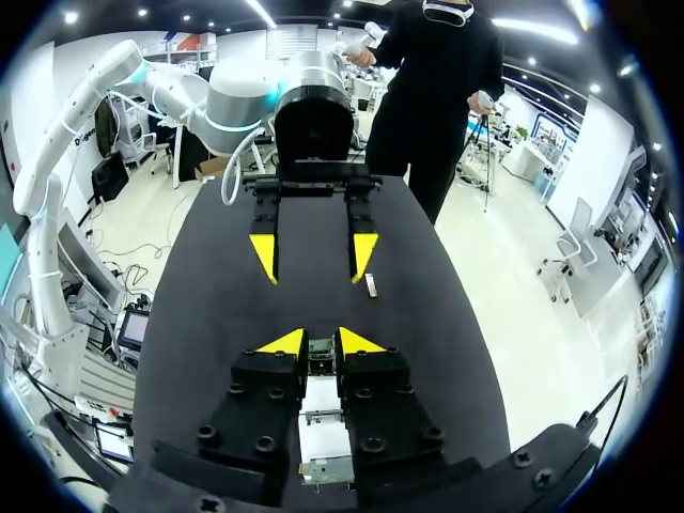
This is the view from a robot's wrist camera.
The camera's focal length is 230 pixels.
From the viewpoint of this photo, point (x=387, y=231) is 0.540 m away.
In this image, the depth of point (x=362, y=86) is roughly 4.135 m.
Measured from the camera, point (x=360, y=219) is 0.191 m away.
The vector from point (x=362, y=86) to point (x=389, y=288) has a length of 5.365 m.
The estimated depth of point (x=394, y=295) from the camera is 0.420 m.
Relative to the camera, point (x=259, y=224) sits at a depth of 0.181 m.
